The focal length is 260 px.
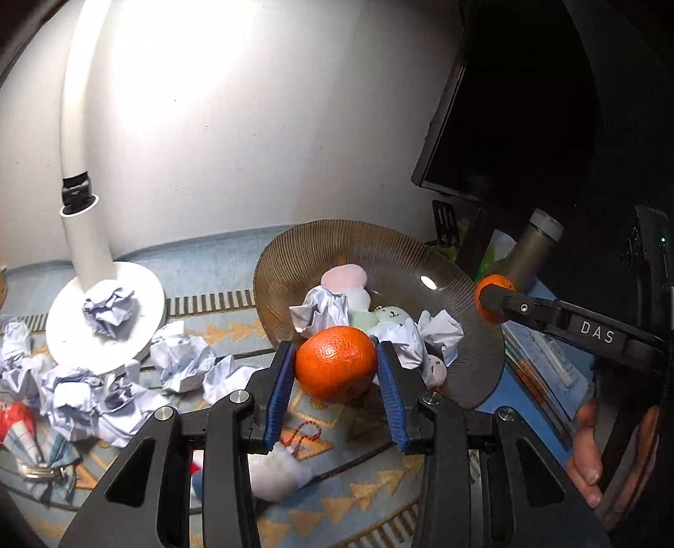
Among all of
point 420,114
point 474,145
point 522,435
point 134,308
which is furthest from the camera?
point 420,114

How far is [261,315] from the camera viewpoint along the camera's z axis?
191 millimetres

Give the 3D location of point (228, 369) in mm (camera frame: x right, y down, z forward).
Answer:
(-78, 65, 173)

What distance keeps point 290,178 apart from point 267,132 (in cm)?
6.9

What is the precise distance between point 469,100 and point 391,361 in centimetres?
28.9

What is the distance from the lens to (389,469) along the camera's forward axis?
6.94 inches

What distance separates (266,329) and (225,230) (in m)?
0.20

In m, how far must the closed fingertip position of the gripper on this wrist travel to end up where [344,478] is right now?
0.13

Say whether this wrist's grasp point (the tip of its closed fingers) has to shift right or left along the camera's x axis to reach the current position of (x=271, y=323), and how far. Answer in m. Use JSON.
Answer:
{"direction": "left", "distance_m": 0.053}

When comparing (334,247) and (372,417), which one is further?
(334,247)

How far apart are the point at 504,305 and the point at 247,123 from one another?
0.995ft

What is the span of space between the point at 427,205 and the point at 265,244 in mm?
306

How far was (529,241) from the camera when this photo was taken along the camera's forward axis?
359 mm

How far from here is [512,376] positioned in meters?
0.30

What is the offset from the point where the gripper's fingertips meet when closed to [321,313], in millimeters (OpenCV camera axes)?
(-11, -6, 101)

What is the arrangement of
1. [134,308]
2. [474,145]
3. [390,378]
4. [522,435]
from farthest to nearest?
[474,145] > [134,308] > [390,378] > [522,435]

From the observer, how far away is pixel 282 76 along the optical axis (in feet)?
0.71

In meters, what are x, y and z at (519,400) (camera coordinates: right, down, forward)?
(0.257, 0.165, 0.263)

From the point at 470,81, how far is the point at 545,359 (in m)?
0.43

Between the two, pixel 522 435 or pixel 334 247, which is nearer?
pixel 522 435

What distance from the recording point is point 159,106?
0.18 m

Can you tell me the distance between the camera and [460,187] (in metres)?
0.29

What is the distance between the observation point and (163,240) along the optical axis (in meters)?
0.28

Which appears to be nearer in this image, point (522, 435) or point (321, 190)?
point (522, 435)

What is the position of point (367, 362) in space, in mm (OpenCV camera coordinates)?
(15, 35, 109)

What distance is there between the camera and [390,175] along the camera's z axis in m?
0.38

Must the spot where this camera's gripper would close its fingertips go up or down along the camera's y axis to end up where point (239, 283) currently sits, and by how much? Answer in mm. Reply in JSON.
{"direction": "up", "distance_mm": 33}
